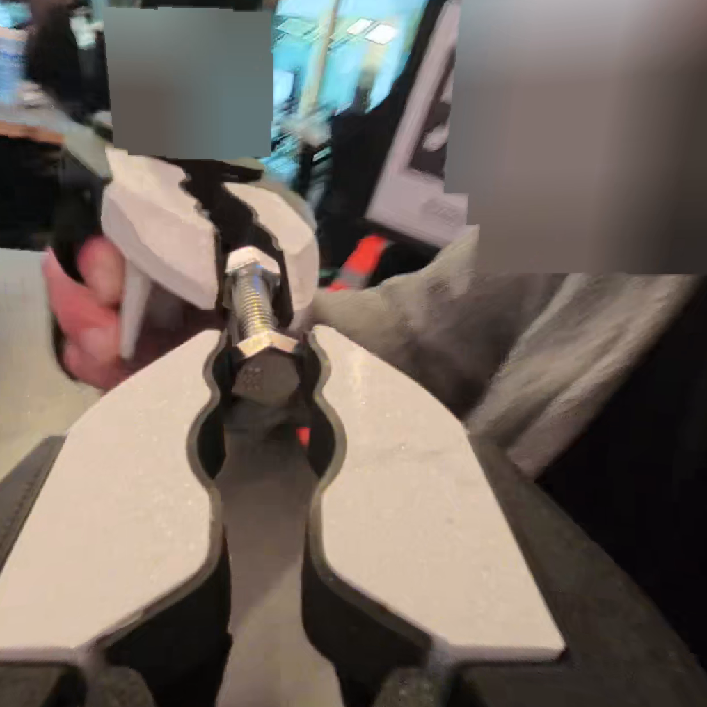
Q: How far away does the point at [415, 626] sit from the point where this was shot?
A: 6.5 cm
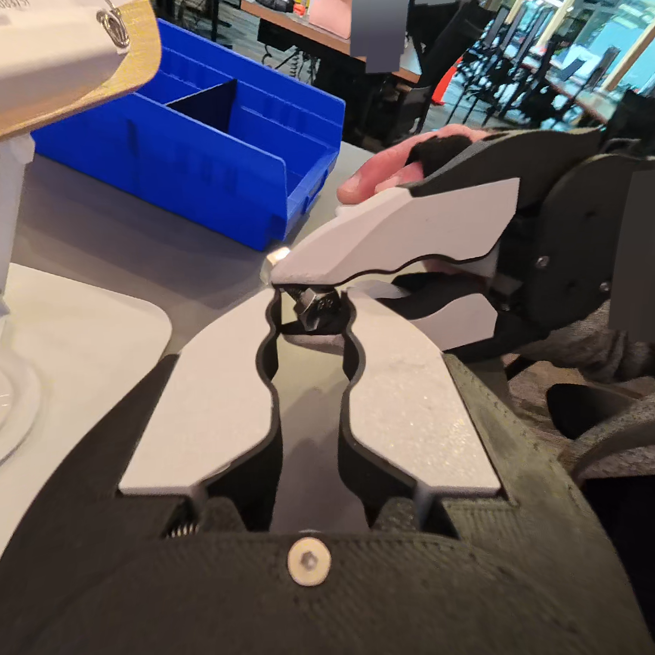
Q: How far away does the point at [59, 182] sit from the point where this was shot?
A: 31.5 cm
